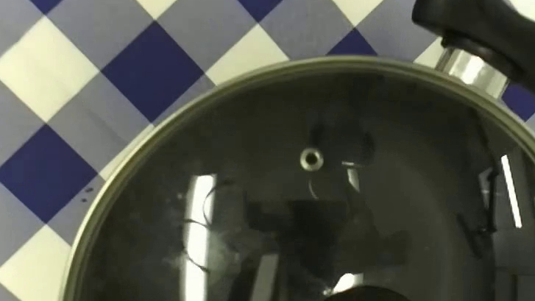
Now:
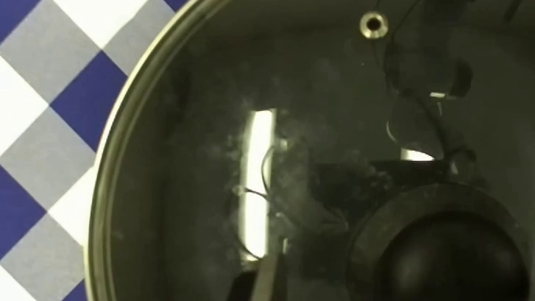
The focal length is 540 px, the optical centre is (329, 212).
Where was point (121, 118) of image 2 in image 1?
[89, 228]
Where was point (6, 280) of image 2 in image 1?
out of view
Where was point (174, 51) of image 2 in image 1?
[136, 167]
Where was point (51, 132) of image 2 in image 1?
out of view
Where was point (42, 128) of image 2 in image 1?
out of view
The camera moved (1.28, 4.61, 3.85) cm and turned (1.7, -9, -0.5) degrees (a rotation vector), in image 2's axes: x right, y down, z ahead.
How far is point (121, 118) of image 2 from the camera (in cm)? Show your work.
Match in image 1: (89, 228)
Lens distortion: small
Corrected for the turn = (89, 228) rotated by (-1.7, 9, 0.5) degrees = (184, 241)
Shift in y = 241 - 118 = 123 px
Pixels from centre = 241 - 212 = 29 px
Depth = (focal length * move down - pixels from centre * move ahead) / shift = (540 * 4.61 - 29 * 3.85) / 123 = (2489.4 - 111.65) / 123 = 2377.75 / 123 = 19.3 cm
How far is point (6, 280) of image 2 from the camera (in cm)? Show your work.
Match in image 1: out of view, so can't triangulate
Estimated depth ≈ 31.2 cm
